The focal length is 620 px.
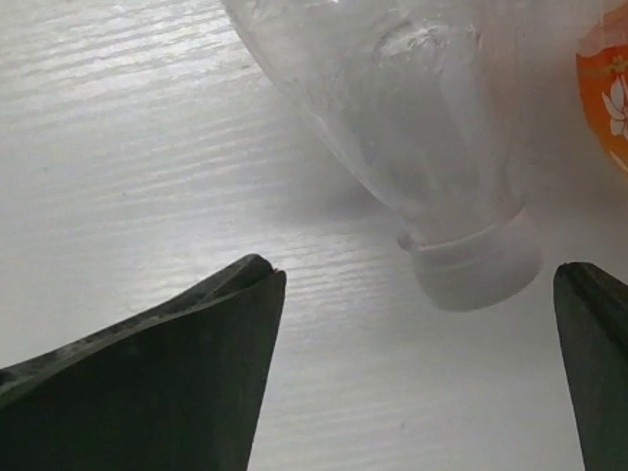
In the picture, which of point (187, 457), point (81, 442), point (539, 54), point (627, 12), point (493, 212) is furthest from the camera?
point (539, 54)

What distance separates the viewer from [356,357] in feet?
0.672

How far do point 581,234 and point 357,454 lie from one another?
0.349ft

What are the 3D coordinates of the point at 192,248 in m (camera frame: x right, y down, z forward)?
(-0.036, 0.004, 0.198)

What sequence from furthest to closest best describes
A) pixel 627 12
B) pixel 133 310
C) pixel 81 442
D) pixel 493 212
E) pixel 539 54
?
pixel 133 310 → pixel 539 54 → pixel 493 212 → pixel 627 12 → pixel 81 442

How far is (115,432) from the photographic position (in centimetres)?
7.6

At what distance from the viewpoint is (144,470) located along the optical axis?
8.4 cm

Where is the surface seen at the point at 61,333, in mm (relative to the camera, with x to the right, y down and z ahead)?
(-77, 30, 213)

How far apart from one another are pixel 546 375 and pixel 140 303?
132 mm

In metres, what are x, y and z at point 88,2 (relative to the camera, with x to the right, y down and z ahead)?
(-0.060, -0.063, 0.176)

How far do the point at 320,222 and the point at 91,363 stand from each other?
0.353 ft

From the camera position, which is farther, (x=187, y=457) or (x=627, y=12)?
(x=627, y=12)

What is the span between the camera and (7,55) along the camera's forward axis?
18.4cm

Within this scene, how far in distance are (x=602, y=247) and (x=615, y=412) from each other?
9.4 cm

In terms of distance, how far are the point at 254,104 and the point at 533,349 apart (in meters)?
0.117

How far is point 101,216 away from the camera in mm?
198

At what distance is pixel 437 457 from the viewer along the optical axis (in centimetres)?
21.5

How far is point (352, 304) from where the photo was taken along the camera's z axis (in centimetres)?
19.8

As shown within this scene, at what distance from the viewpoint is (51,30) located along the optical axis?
0.590 ft

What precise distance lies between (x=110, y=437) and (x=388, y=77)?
8.1 cm

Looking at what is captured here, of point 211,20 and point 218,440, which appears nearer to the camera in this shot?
point 218,440

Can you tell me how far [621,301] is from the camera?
0.345ft

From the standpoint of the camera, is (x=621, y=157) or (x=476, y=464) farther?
(x=476, y=464)
